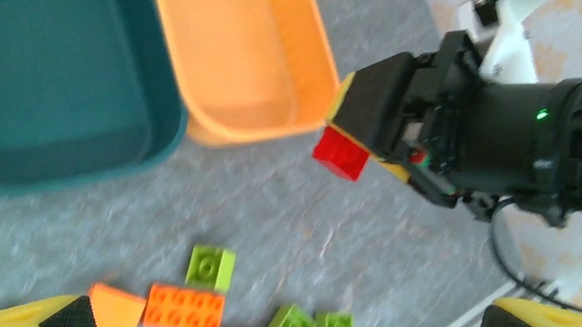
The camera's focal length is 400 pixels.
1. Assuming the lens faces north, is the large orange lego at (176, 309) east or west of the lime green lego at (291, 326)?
West
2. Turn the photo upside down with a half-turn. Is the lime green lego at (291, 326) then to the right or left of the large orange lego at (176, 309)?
Left
